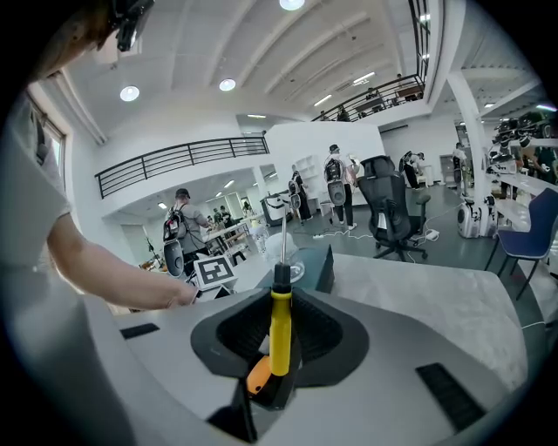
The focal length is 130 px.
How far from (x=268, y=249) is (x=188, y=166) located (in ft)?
15.264

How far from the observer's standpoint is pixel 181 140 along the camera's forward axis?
3170 mm

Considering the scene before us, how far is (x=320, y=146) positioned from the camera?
138.77 inches

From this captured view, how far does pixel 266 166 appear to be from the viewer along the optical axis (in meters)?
5.169

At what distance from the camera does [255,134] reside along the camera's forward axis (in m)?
4.967

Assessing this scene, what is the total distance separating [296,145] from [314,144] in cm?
66.1

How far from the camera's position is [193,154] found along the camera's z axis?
137.53 inches

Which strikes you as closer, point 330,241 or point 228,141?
point 330,241

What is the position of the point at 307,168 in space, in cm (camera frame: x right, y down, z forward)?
(82.0, -179.2, 404.4)

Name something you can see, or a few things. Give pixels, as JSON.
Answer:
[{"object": "yellow-handled screwdriver", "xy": [279, 334]}]

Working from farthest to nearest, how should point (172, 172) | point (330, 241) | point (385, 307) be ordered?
point (172, 172), point (330, 241), point (385, 307)

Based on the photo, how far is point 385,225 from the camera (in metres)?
1.067

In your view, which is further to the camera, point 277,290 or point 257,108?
point 257,108

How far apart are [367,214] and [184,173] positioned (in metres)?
5.235

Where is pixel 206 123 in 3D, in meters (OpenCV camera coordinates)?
(-2.672, -3.537, 3.570)

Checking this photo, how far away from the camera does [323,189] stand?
390.9 cm

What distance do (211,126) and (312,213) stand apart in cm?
475.1

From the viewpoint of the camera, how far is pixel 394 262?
1.262ft
